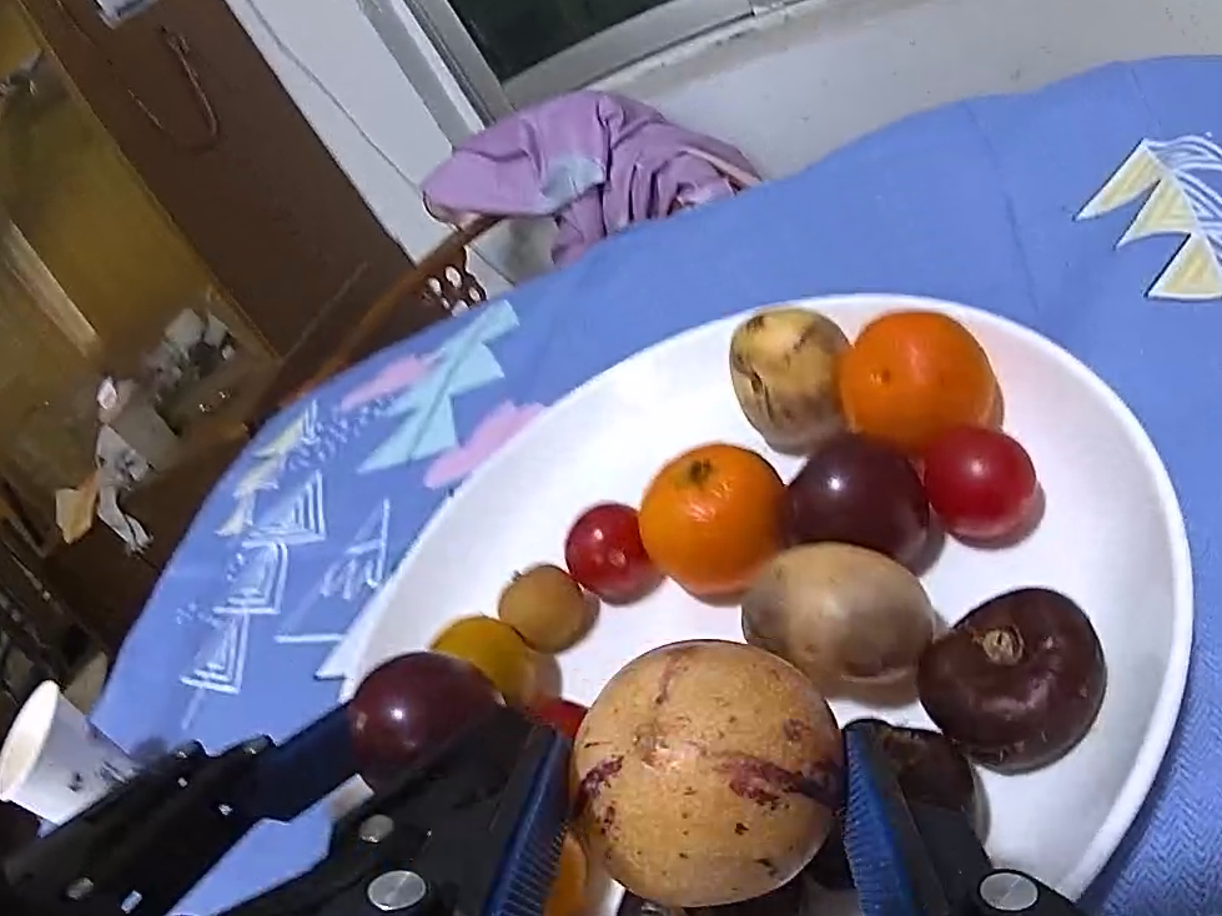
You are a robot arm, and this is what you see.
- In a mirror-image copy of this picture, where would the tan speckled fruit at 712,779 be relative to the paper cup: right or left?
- Left.
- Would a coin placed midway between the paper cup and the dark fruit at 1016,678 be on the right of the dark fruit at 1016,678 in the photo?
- No.
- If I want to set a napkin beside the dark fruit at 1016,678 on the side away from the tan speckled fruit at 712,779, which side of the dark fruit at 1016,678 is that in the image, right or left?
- Right.
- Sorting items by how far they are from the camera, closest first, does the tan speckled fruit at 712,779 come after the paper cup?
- No.
